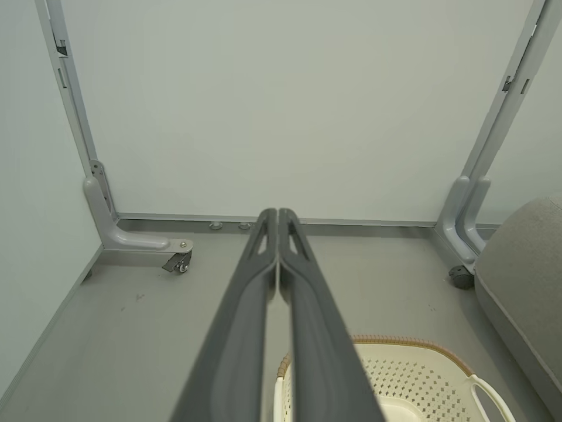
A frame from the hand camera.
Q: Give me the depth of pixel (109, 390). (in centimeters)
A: The camera sees pixel (109, 390) at a depth of 50.0 centimeters.
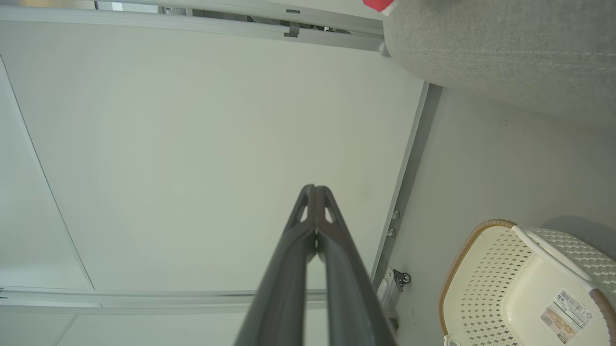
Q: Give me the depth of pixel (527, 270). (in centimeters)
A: The camera sees pixel (527, 270) at a depth of 42.9 centimeters.
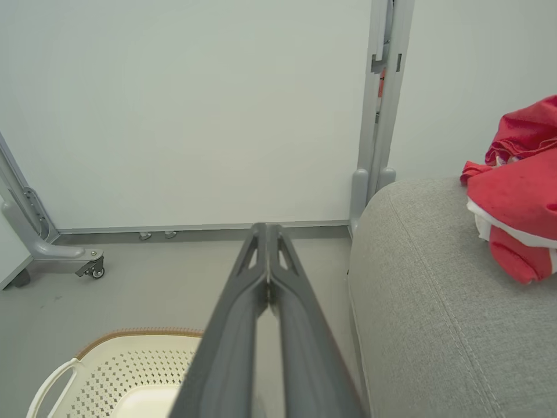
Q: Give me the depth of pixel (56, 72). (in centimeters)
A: The camera sees pixel (56, 72) at a depth of 62.1 centimeters.
